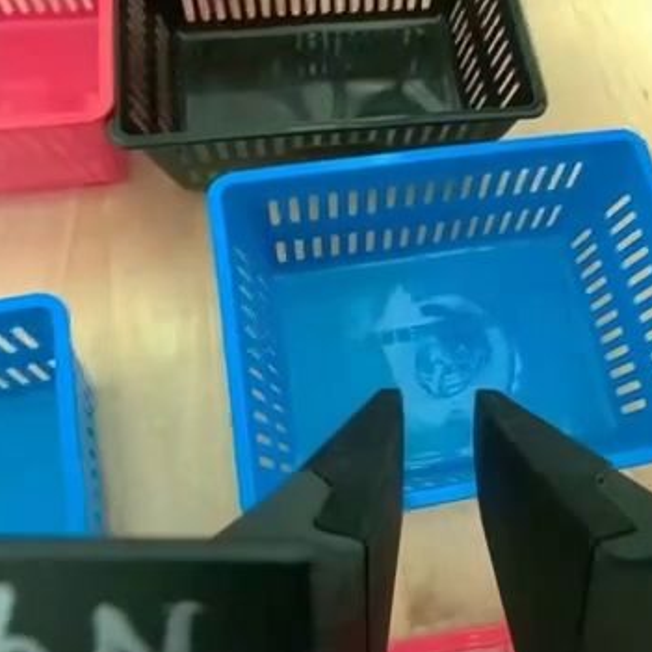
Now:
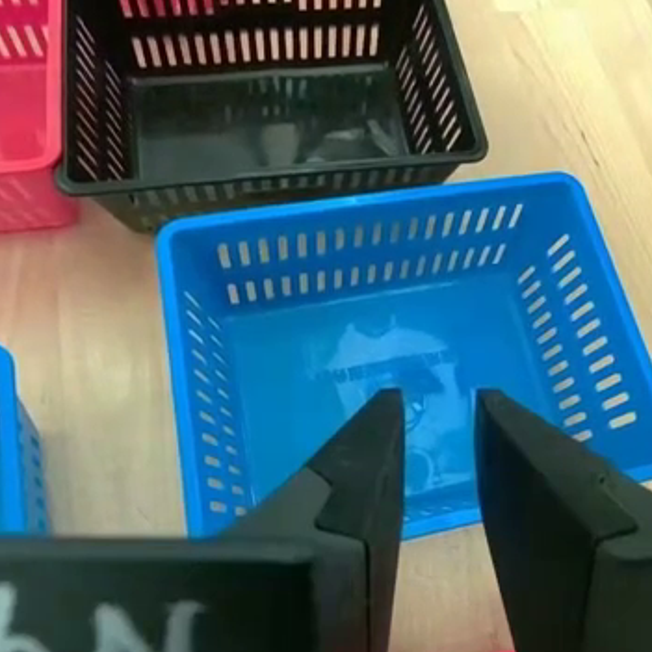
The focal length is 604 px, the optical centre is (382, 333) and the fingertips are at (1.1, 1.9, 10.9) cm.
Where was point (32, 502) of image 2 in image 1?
[86, 452]
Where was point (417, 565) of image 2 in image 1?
[461, 528]
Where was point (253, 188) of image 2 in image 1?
[303, 143]
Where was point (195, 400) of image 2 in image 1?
[245, 357]
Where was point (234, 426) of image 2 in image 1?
[281, 384]
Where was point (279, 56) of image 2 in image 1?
[329, 10]
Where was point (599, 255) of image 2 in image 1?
out of view
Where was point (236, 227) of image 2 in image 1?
[286, 183]
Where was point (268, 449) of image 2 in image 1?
[313, 407]
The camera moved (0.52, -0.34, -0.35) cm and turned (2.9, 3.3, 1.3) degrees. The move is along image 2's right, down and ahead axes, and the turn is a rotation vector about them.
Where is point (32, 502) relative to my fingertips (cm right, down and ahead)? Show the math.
Match in image 1: (86, 452)
Lens distortion: small
With the camera's turn undone = (86, 452) rotated by (-2.9, -3.3, -1.3) degrees = (41, 496)
Parallax in x = 41 − 32 = 9 px, too small to triangulate
Estimated depth ≈ 18.4 cm
Right of the camera = (x − centre x) × depth ÷ focal length = (32 − 382) × 18.4 ÷ 604 = -10.7 cm
Down from the camera = (y − centre y) × depth ÷ focal length = (502 − 333) × 18.4 ÷ 604 = 5.1 cm
Offset = (right, down, depth) − fingertips = (-10.7, 5.1, 18.4) − (1.1, 1.9, 10.9) = (-11.8, 3.2, 7.5) cm
Between the fingers? no
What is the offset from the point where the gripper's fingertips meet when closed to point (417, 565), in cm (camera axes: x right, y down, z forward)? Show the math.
Match in image 1: (461, 528)
Lens distortion: small
With the camera's turn undone = (461, 528) rotated by (-2.9, -3.3, -1.3) degrees = (432, 560)
Parallax in x = 432 − 417 = 15 px
Pixels from centre = 432 − 382 = 50 px
Depth = (focal length × move right − pixels from centre × move ahead) ÷ parallax = (604 × 0.52 − 50 × (-0.35)) ÷ 15 = (314.08 − (-17.5)) ÷ 15 = 331.58 ÷ 15 = 22.1 cm
Right of the camera = (x − centre x) × depth ÷ focal length = (417 − 382) × 22.1 ÷ 604 = 1.3 cm
Down from the camera = (y − centre y) × depth ÷ focal length = (565 − 333) × 22.1 ÷ 604 = 8.5 cm
Offset = (right, down, depth) − fingertips = (1.3, 8.5, 22.1) − (1.1, 1.9, 10.9) = (0.2, 6.6, 11.2) cm
Between the fingers? no
